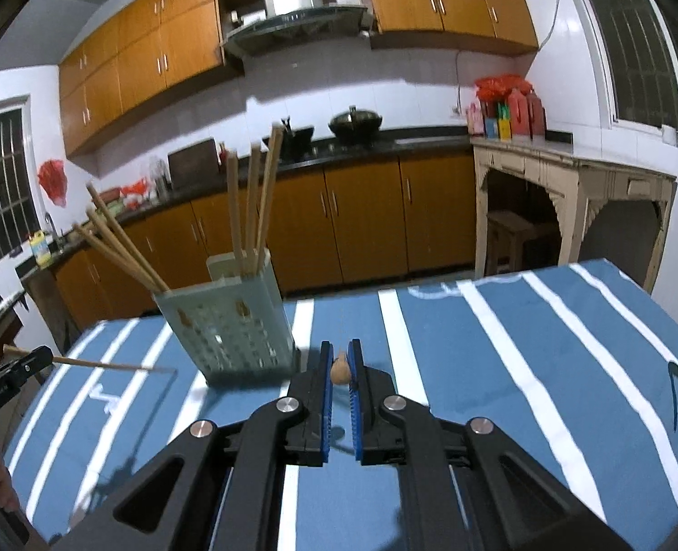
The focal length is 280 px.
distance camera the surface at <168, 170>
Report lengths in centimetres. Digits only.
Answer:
175.3
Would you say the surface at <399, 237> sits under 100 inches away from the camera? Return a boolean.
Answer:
True
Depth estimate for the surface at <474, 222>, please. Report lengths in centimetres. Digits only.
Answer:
142.5
